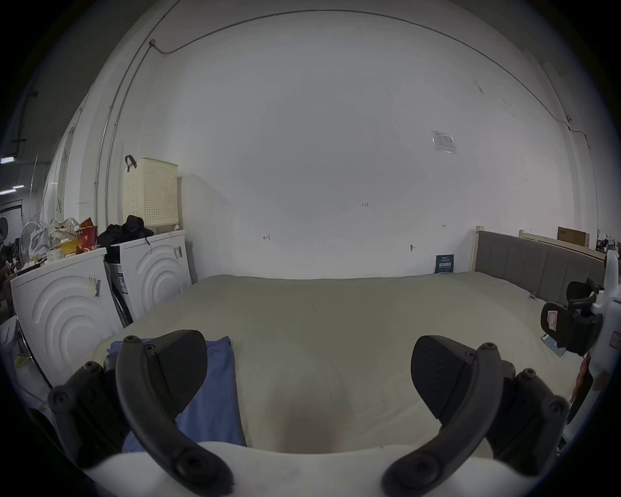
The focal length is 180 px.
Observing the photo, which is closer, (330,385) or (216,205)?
(330,385)

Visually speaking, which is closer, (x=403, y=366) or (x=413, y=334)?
(x=403, y=366)

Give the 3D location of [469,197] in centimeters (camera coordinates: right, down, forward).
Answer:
(123.1, -40.0, 104.1)

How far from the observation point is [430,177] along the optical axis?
1.047m

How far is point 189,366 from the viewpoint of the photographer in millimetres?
62

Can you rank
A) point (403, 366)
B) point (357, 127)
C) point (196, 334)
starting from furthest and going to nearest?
point (357, 127)
point (403, 366)
point (196, 334)

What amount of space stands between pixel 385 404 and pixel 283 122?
145.4cm

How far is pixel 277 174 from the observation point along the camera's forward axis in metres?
1.113

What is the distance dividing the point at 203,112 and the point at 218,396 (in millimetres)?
1744

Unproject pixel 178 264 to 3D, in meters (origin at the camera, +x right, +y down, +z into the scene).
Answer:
(-0.887, 0.104, 1.019)

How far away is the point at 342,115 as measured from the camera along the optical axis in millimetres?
1011

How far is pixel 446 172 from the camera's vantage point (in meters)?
1.027

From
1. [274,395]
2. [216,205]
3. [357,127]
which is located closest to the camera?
[274,395]

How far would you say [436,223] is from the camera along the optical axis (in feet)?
3.610

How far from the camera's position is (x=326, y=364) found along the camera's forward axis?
43.5 centimetres

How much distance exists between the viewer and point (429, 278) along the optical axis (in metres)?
1.033

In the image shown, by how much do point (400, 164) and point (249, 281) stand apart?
4.128ft

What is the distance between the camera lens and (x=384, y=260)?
1.166m

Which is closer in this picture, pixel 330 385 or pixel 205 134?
pixel 330 385

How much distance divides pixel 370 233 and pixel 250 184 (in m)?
0.859

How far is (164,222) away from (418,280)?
170.0cm

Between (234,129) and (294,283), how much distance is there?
115.9 cm

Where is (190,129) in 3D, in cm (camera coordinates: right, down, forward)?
(-97.5, -96.8, 106.8)
